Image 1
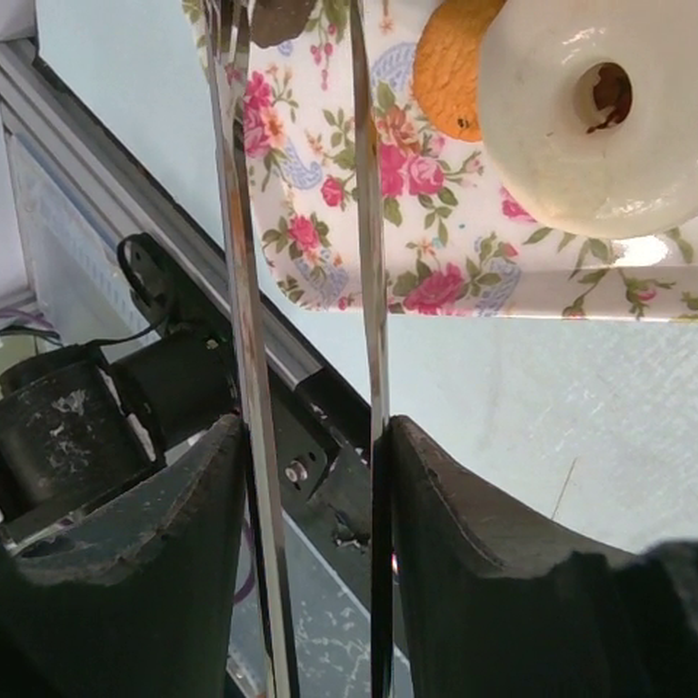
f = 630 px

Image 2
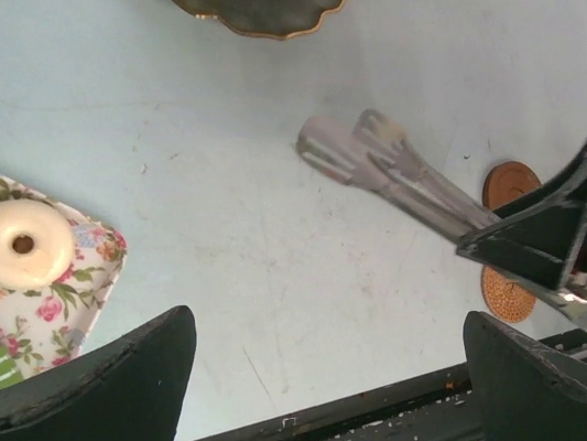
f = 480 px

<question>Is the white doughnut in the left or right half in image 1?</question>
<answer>Right</answer>
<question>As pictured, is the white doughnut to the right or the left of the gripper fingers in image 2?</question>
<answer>Left</answer>
